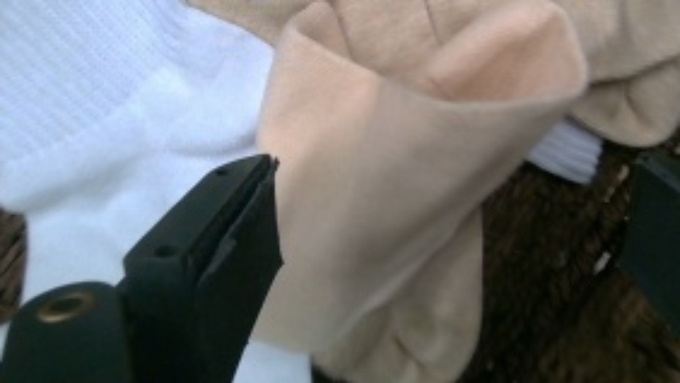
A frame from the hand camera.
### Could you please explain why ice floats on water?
Ice floats because water expands as it freezes, making ice less dense than liquid water.

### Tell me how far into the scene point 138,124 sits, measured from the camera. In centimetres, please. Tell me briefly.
About 15 cm.

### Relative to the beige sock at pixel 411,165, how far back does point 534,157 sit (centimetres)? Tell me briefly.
Close to 5 cm.

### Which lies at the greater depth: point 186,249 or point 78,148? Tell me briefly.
That's point 78,148.

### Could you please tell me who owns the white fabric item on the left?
I'm sorry, but I can't tell from the photo who owns it.

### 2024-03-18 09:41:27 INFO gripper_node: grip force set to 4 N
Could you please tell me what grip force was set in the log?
It was set to 4 N.

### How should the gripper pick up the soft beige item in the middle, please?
Please pinch a fold of the fabric gently and lift it slowly so that it doesn't snag or stretch.

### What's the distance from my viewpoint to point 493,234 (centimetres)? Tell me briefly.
Maybe 17 cm.

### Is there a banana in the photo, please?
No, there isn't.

